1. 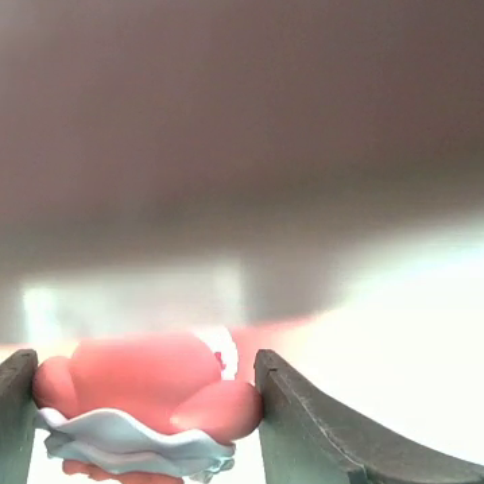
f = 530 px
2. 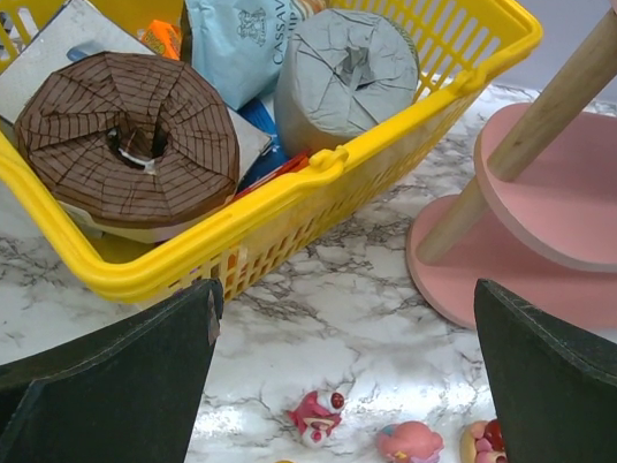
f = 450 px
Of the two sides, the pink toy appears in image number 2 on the right.
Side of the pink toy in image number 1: left.
